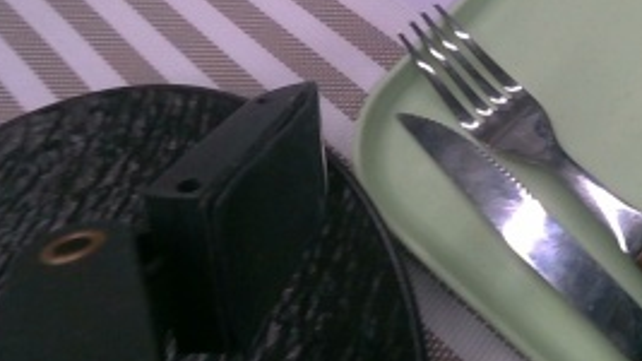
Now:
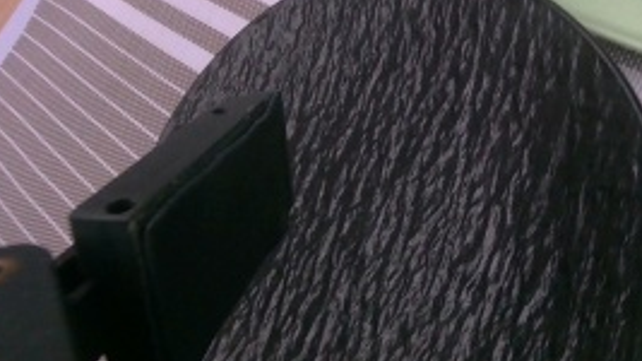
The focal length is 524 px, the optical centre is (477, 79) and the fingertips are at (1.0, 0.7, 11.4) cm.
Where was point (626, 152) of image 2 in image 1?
out of view
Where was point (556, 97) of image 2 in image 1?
[347, 317]
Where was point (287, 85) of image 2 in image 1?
[55, 198]
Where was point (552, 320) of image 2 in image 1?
out of view
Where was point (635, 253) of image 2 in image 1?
out of view
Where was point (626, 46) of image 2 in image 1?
[432, 271]
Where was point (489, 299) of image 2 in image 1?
out of view
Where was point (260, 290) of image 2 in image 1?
out of view
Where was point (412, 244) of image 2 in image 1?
out of view
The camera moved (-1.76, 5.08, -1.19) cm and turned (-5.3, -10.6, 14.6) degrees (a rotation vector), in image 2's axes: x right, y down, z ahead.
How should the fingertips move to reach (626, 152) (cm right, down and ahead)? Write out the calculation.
Same point in image 1: out of view, so can't triangulate
Depth ~ 14.8 cm
Right of the camera = (x - centre x) * depth / focal length = (626 - 477) * 14.8 / 524 = 4.2 cm
Down from the camera = (y - centre y) * depth / focal length = (152 - 79) * 14.8 / 524 = 2.1 cm
From the fingertips = (right, down, depth) - fingertips = (4.2, 2.1, 14.8) - (1.0, 0.7, 11.4) = (3.2, 1.4, 3.4) cm
Between the fingers? no
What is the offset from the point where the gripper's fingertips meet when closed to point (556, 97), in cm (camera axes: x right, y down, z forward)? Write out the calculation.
Same point in image 1: (347, 317)
Lens distortion: small
Corrected for the turn = (347, 317) rotated by (5.3, 10.6, -14.6) degrees = (503, 269)
Shift in y = 269 - 97 = 172 px
Pixels from centre = 269 - 79 = 190 px
Depth = (focal length * move down - pixels from centre * move ahead) / shift = (524 * 5.08 - 190 * (-1.19)) / 172 = (2661.92 - (-226.1)) / 172 = 2888.02 / 172 = 16.8 cm
Right of the camera = (x - centre x) * depth / focal length = (556 - 477) * 16.8 / 524 = 2.5 cm
Down from the camera = (y - centre y) * depth / focal length = (97 - 79) * 16.8 / 524 = 0.6 cm
From the fingertips = (right, down, depth) - fingertips = (2.5, 0.6, 16.8) - (1.0, 0.7, 11.4) = (1.5, -0.1, 5.4) cm
Between the fingers? no
